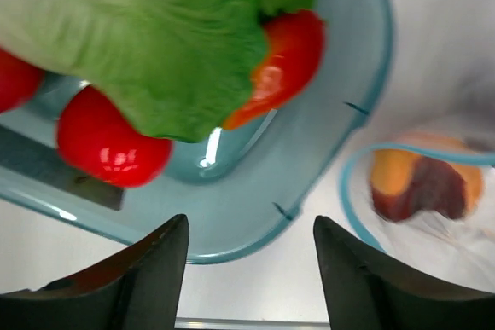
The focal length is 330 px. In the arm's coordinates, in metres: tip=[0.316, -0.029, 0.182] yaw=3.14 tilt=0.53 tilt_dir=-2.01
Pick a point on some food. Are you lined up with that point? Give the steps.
Food: at (98, 141)
Spot straight below the gripper: (211, 131)
Gap right in the picture ~ -0.079 m
Gap up in the picture ~ 0.017 m, ignoring height (the point only appears below the landing spot because of the viewpoint)
Picture right, in the arm's axes = (cos(yaw), sin(yaw)) = (cos(3.14), sin(3.14)) = (-1.000, 0.002)
Picture up, in the arm's axes = (-sin(yaw), cos(yaw)) = (-0.002, -1.000)
Move = gap right * picture right + gap up * picture up = -0.079 * (-1.000, 0.002) + 0.017 * (-0.002, -1.000) = (0.079, -0.017) m
New position = tip + move = (0.316, -0.029) + (0.079, -0.017) = (0.395, -0.046) m
Length of the move = sqrt(0.079**2 + (-0.017)**2) = 0.081 m
Lined up (within 0.02 m)? 0.081 >= 0.02, so no
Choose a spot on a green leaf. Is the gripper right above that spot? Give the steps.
Green leaf: at (170, 43)
Spot straight below the gripper: (211, 131)
Gap right in the picture ~ -0.030 m
Gap up in the picture ~ 0.075 m
Picture right, in the arm's axes = (cos(yaw), sin(yaw)) = (cos(3.14), sin(3.14)) = (-1.000, 0.002)
Picture up, in the arm's axes = (-sin(yaw), cos(yaw)) = (-0.002, -1.000)
Move = gap right * picture right + gap up * picture up = -0.030 * (-1.000, 0.002) + 0.075 * (-0.002, -1.000) = (0.030, -0.075) m
New position = tip + move = (0.316, -0.029) + (0.030, -0.075) = (0.346, -0.104) m
Length of the move = sqrt(0.030**2 + (-0.075)**2) = 0.081 m
Lined up (within 0.02 m)? 0.081 >= 0.02, so no
